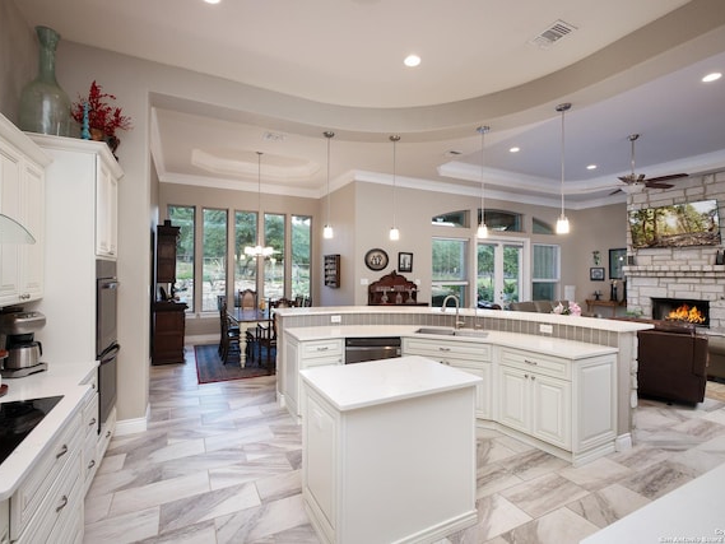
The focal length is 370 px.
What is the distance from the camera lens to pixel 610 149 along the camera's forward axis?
5927 mm

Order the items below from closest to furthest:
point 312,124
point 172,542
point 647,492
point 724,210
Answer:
point 172,542 → point 647,492 → point 312,124 → point 724,210

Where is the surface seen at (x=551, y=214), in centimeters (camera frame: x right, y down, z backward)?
(460, -140, -910)

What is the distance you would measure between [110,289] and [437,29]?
325cm

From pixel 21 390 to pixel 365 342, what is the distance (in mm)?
2526

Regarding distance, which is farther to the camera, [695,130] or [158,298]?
[158,298]

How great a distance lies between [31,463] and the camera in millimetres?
1218

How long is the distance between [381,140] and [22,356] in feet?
12.7

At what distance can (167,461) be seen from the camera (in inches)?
114

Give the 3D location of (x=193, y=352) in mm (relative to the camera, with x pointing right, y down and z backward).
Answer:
(-3069, 1453, -6726)

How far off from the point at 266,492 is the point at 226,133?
4.40 m

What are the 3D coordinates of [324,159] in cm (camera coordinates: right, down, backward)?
(-64, -188, -623)

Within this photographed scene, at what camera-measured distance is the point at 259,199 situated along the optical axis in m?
7.88

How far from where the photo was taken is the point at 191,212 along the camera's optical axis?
7424 mm

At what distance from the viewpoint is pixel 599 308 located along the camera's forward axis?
30.2 ft

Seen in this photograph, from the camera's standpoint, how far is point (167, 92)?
11.2ft

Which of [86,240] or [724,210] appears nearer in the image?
[86,240]

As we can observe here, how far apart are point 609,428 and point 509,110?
3.06 m

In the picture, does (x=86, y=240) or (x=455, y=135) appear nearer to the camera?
(x=86, y=240)

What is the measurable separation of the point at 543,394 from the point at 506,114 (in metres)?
2.71

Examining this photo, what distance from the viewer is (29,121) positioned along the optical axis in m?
2.52

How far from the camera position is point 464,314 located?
13.4ft

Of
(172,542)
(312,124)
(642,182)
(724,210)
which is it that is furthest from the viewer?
(724,210)
